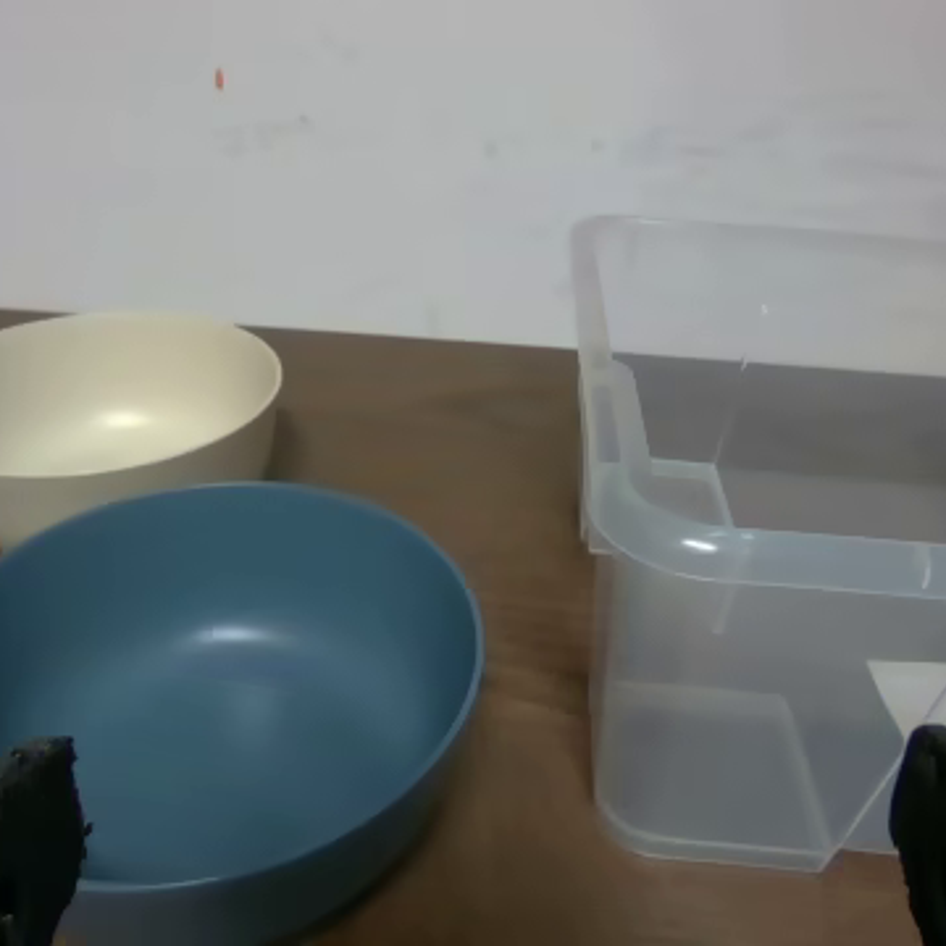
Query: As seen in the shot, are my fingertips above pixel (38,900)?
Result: Yes
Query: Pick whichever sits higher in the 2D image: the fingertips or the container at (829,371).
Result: The container at (829,371)
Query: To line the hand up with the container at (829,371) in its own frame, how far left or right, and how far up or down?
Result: Right by 17.6 cm, then down by 6.6 cm
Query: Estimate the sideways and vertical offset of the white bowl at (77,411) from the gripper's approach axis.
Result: Left by 21.1 cm, then down by 9.8 cm
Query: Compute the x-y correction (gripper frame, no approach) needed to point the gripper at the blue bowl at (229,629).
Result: Left by 9.4 cm, then down by 13.1 cm
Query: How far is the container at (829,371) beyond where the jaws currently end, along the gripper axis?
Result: 32.8 cm
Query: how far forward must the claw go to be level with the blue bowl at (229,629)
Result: 20.5 cm
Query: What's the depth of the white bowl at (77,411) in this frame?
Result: 45.6 cm
